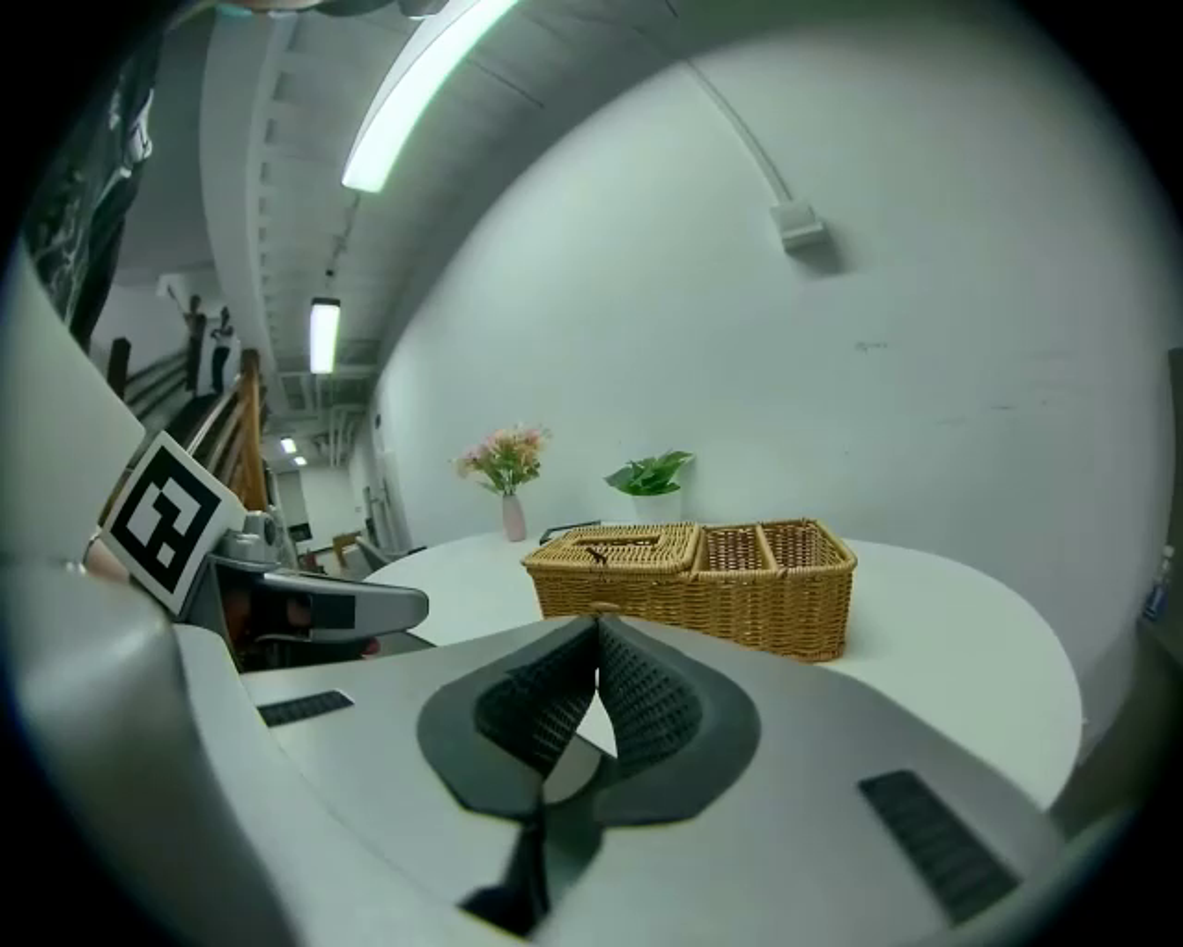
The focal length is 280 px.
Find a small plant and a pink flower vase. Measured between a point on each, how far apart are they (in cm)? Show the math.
Small plant: pixel (507, 455), depth: about 71.8 cm
Pink flower vase: pixel (511, 507), depth: about 77.5 cm
Offset across the image: about 14.3 cm
Depth offset = 77.5 - 71.8 = 5.7 cm
Distance = sqrt(offset across the image^2 + depth offset^2) = sqrt(14.3^2 + 5.7^2) = 15.4 cm
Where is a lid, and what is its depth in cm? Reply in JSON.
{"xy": [662, 550], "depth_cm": 27.2}
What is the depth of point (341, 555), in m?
3.514
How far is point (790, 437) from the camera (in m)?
0.499
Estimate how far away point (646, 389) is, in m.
0.688
